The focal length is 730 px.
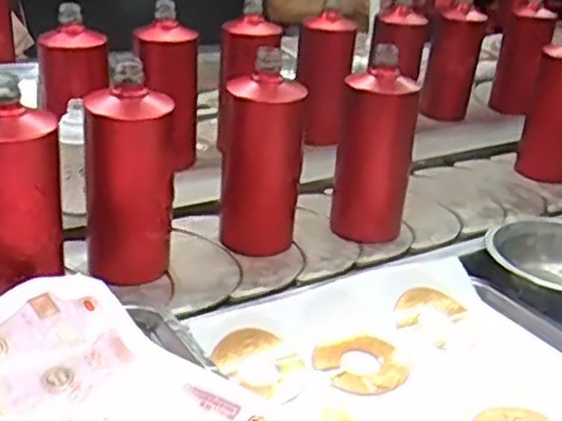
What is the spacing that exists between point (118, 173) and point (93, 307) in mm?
135

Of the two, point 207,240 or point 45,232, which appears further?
point 207,240

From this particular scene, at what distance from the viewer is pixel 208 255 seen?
0.775m

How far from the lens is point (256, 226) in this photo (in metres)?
0.797

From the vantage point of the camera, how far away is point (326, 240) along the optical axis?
2.767ft

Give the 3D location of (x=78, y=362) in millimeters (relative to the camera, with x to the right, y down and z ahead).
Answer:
(-155, 115, 553)

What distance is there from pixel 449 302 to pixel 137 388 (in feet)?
1.142

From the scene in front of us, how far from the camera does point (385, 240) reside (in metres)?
0.856

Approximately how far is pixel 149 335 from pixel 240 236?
0.232 metres

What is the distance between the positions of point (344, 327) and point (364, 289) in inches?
1.84

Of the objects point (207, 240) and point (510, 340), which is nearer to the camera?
point (510, 340)

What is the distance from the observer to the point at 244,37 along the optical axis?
999mm

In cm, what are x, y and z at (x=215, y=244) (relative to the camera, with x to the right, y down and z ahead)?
(-7.3, 3.7, 80.6)

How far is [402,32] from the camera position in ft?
3.921

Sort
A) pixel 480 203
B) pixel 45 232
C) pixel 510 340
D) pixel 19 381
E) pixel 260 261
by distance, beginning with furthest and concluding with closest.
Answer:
pixel 480 203, pixel 260 261, pixel 510 340, pixel 45 232, pixel 19 381

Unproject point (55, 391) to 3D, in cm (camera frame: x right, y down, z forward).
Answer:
(-16.4, 13.1, 52.8)

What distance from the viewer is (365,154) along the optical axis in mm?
805

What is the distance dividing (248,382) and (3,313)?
21.0cm

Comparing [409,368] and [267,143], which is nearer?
[409,368]

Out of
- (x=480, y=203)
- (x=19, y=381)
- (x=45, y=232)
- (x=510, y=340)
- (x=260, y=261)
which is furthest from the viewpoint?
(x=480, y=203)

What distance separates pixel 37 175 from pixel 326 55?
0.569 meters

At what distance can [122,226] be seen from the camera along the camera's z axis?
0.704 metres

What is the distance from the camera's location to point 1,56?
4.156 ft
